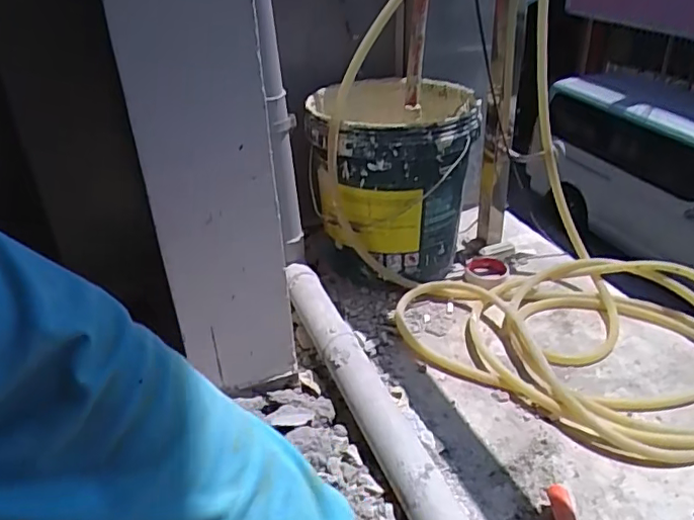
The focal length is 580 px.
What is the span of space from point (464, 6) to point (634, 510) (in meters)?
0.855

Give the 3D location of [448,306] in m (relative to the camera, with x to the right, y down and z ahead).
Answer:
(0.181, 0.082, 1.026)

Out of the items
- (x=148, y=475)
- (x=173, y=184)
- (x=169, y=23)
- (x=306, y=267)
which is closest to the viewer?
(x=148, y=475)

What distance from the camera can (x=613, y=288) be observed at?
1029 millimetres

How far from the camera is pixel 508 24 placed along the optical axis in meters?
1.039

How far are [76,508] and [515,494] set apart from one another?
591mm

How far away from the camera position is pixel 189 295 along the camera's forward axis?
0.728m

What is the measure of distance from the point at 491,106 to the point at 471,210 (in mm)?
313

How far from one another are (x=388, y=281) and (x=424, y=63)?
416 millimetres

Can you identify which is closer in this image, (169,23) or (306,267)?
(169,23)

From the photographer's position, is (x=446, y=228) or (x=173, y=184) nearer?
(x=173, y=184)

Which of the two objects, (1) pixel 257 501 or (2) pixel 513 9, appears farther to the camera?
(2) pixel 513 9

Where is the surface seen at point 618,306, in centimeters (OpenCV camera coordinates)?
(47.6, 8.1, 100.9)

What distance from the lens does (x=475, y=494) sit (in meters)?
0.718

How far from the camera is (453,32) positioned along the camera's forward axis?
42.24 inches

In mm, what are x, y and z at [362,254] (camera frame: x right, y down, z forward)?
(28, -10, 1033)

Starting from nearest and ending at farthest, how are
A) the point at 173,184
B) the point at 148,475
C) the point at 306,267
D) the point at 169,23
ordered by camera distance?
the point at 148,475
the point at 169,23
the point at 173,184
the point at 306,267

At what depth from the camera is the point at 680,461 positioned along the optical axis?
74.4 centimetres

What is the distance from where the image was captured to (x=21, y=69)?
546 millimetres

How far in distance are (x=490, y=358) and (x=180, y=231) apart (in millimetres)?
512

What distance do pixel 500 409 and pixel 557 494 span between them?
0.172 m

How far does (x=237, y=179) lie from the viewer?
0.678 metres

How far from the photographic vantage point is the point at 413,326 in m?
0.985
